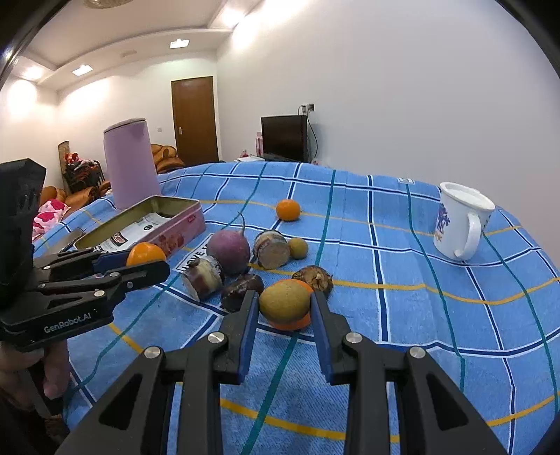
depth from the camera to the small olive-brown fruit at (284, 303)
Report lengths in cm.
Maybe 10.9 cm.
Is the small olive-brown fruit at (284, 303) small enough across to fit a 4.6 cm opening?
yes
